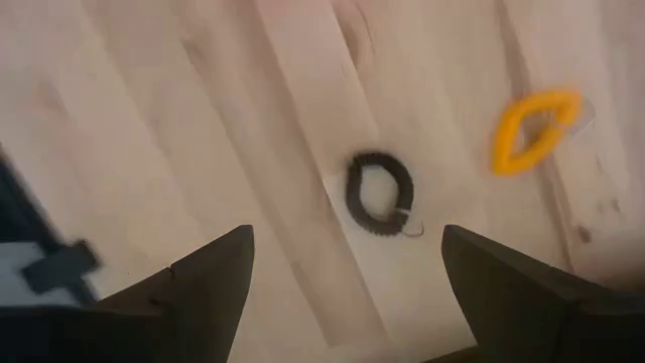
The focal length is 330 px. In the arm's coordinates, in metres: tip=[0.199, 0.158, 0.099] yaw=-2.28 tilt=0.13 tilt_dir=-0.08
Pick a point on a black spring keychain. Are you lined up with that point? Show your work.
Black spring keychain: at (380, 195)
Spot straight below the gripper: (349, 168)
Error right in the picture ≈ 0.022 m
Error up in the picture ≈ -0.018 m
Picture right, in the arm's axes = (cos(yaw), sin(yaw)) = (cos(-2.28), sin(-2.28)) = (-0.651, -0.759)
Picture up, in the arm's axes = (-sin(yaw), cos(yaw)) = (0.759, -0.651)
Move = error right * picture right + error up * picture up = 0.022 * (-0.651, -0.759) + (-0.018) * (0.759, -0.651) = (-0.028, -0.005) m
Goal = tip + move = (0.199, 0.158) + (-0.028, -0.005) = (0.171, 0.153) m
Length of the move = sqrt((-0.028)^2 + (-0.005)^2) = 0.028 m
Lined up (within 0.02 m)? 0.028 >= 0.02, so no
